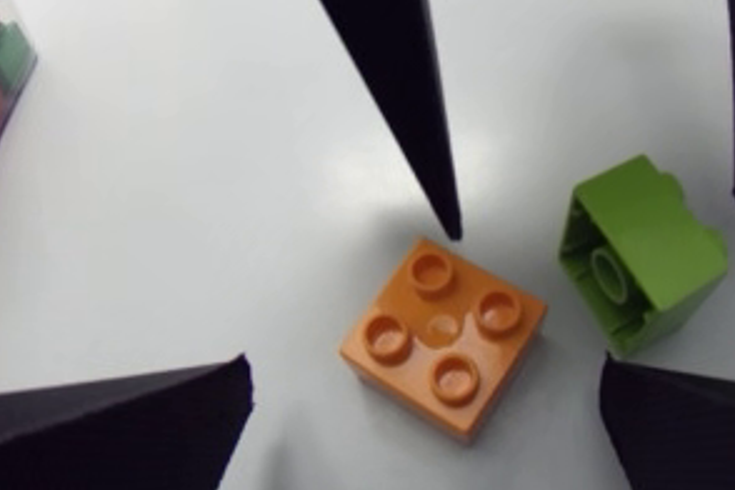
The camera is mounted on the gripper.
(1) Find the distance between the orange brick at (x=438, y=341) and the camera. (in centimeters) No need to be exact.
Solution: 11 cm
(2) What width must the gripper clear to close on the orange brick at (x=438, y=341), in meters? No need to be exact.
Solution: 0.03 m
